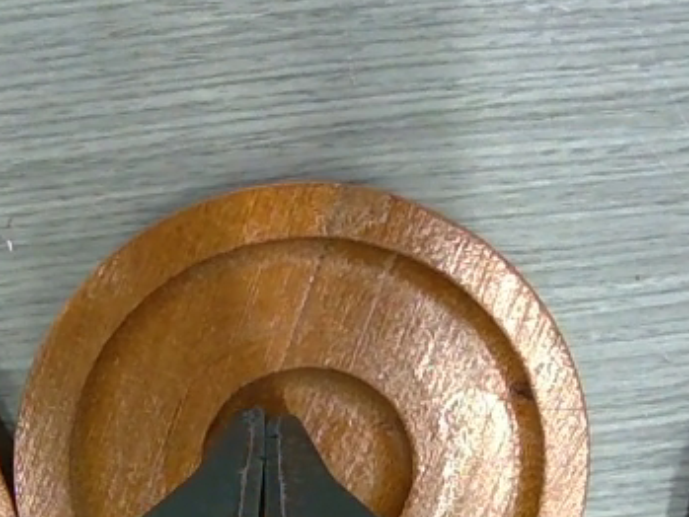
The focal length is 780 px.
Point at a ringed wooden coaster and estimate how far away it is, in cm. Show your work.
Location: (340, 308)
Opposite edges: (33, 369), (571, 363)
Size in the image = √((571 - 33)² + (369 - 363)²) = 538 px
Actual size ≈ 9.9 cm
Depth = focal length · actual size / size in the image = 780 · 9.9 / 538 = 14.4 cm
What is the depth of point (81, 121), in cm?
14.5
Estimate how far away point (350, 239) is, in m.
0.139
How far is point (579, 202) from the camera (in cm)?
14.9
